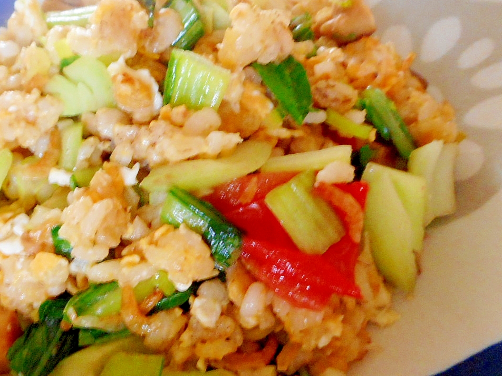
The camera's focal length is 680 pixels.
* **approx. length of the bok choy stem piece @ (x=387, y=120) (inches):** 0.8
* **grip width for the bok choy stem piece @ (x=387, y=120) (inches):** 0.3
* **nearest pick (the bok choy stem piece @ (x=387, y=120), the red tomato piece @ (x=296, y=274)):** red tomato piece
